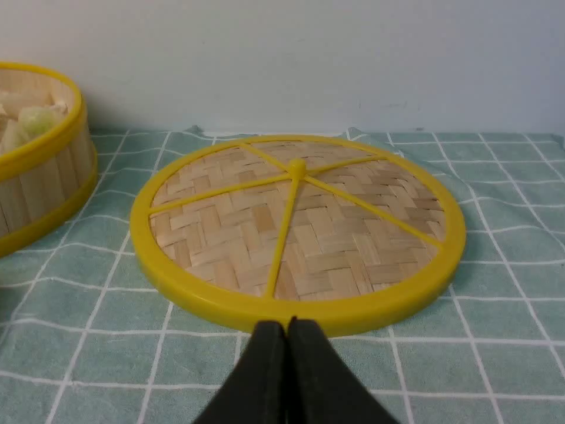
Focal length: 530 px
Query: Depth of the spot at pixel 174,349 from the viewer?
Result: 315 millimetres from the camera.
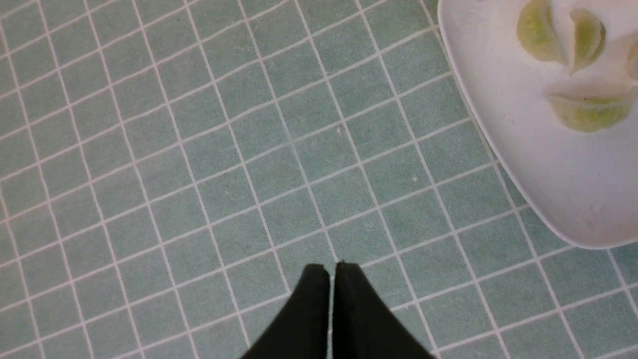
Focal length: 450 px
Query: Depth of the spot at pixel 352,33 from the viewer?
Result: 382 millimetres from the camera.
